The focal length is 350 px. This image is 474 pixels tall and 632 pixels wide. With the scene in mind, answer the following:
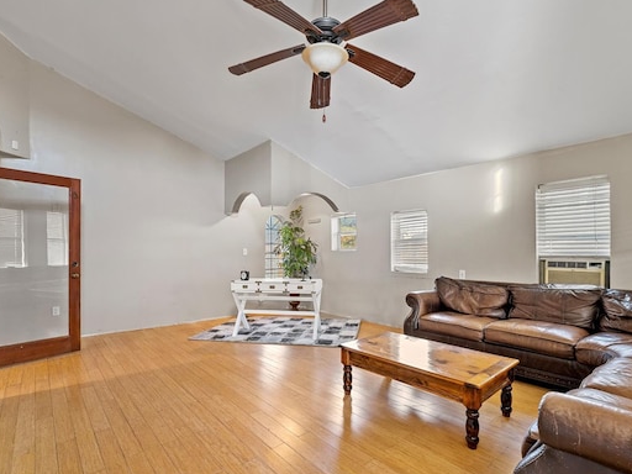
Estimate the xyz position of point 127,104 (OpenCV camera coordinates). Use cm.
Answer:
(-280, -198, 521)

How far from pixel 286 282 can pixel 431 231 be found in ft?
7.10

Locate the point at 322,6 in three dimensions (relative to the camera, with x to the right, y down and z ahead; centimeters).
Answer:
(6, -185, 278)

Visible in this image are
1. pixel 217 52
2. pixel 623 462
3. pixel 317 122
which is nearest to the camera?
pixel 623 462

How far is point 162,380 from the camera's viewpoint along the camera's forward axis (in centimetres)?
333

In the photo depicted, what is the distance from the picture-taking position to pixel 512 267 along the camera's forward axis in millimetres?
4085

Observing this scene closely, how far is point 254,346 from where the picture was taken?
4.42 m

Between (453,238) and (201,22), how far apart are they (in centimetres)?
382

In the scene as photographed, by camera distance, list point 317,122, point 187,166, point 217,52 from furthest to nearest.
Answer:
point 187,166
point 317,122
point 217,52

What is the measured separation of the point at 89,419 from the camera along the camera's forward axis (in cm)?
259

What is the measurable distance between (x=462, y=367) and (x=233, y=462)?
1586 mm

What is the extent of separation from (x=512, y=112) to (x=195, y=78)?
3.52m

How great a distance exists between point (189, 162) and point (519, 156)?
4.95 m

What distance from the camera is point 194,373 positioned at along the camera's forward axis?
3509 mm

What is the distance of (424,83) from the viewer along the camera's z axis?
3297 millimetres

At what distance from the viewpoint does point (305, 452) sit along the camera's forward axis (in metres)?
2.13

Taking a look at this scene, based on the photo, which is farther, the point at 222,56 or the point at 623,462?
the point at 222,56

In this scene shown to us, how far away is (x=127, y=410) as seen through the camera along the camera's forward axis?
2.72 meters

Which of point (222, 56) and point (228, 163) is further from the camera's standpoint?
point (228, 163)

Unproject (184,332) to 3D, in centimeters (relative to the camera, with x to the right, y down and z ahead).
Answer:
(-195, 142, 520)

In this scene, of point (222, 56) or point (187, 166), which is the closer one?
point (222, 56)

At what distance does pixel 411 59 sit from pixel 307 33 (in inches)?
51.8

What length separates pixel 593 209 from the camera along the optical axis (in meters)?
3.52
